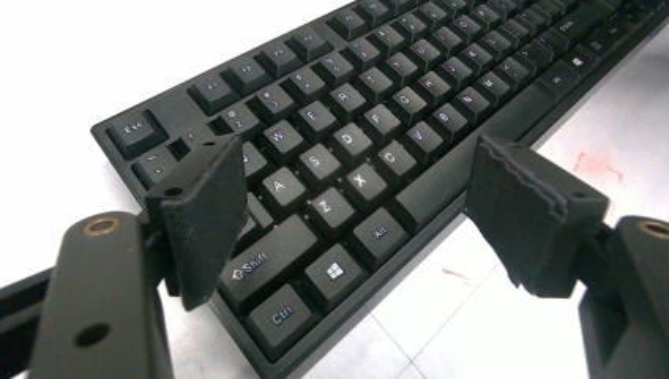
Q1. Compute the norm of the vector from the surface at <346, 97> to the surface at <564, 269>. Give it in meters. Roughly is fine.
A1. About 0.11 m

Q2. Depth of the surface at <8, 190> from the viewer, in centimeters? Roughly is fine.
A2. About 14 cm

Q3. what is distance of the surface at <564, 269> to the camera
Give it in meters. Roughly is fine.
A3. About 0.08 m

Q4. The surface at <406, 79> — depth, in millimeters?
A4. About 174 mm

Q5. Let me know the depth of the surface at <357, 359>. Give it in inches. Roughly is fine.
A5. About 5 in

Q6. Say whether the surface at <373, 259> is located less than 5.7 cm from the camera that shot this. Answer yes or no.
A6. No

